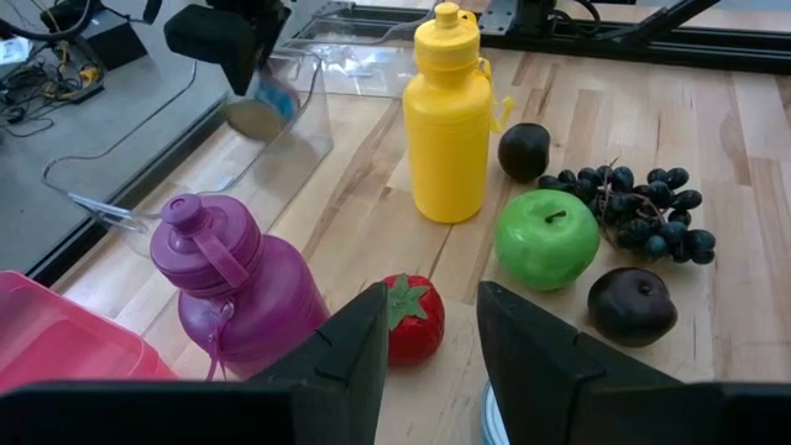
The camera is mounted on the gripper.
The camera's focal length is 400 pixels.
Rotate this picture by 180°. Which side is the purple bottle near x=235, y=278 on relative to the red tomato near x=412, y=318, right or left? right
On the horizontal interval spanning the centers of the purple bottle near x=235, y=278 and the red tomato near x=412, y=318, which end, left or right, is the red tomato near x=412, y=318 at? right
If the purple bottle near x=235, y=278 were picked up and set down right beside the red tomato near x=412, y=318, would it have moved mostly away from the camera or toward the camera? away from the camera
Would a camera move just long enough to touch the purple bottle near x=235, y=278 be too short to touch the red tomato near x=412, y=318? yes
